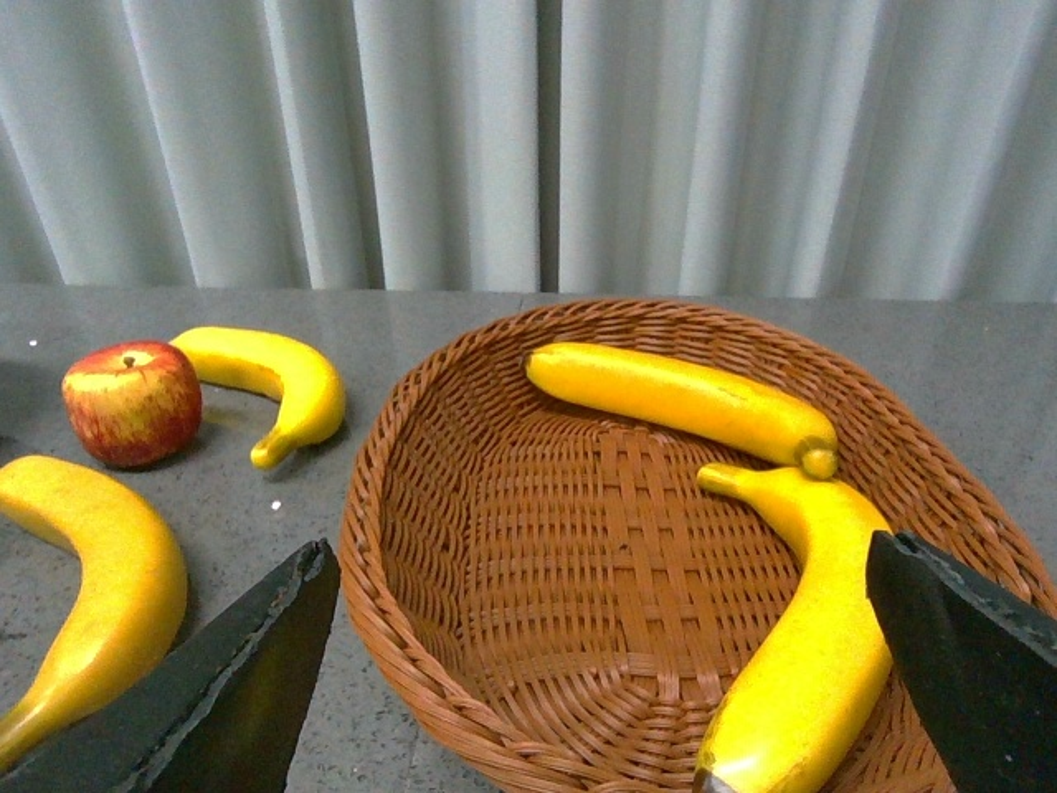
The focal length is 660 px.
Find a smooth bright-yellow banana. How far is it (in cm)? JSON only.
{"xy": [720, 405], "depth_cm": 36.4}
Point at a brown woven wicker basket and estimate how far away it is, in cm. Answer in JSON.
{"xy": [564, 607], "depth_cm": 28.5}
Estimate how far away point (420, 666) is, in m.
0.191
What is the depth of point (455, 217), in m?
0.655
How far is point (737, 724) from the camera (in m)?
0.194
